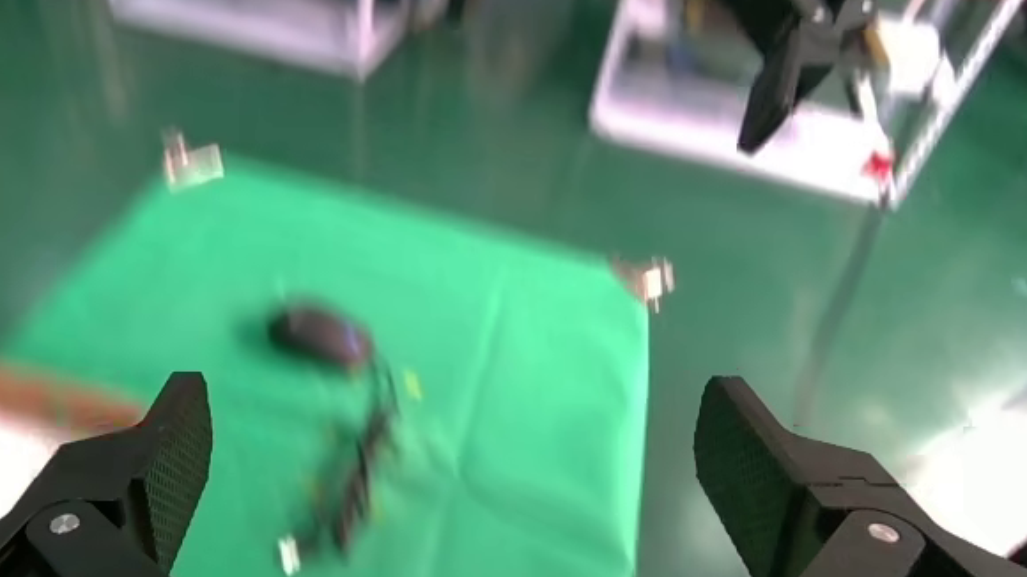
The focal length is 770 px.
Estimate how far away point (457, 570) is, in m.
0.57
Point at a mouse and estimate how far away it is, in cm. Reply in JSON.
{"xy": [314, 331], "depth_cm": 68.3}
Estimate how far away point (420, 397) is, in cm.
67.0
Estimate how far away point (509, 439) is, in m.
0.65
